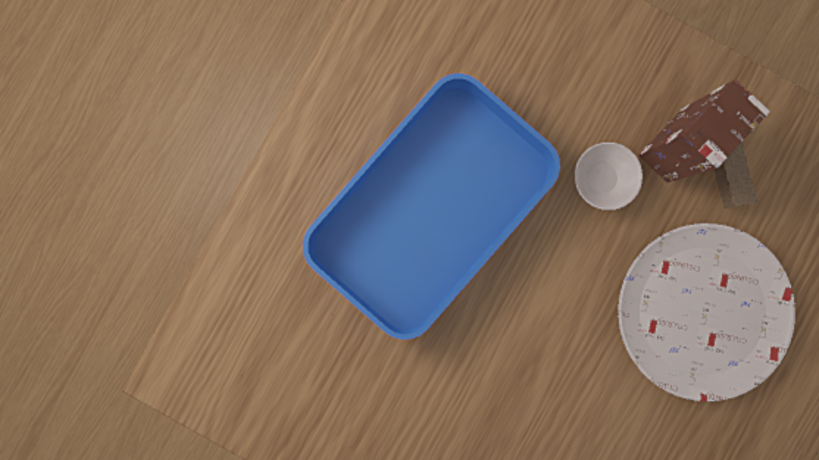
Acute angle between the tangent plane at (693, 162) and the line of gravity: 0°
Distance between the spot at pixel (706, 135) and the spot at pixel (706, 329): 27 cm
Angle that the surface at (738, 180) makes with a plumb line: 90°
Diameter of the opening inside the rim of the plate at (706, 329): 22 cm
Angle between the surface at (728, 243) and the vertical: 68°
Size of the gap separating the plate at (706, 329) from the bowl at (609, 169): 6 cm
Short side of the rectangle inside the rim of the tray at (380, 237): 18 cm
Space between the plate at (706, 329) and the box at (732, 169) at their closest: 2 cm
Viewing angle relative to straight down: 2°
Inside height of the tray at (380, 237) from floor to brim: 5 cm
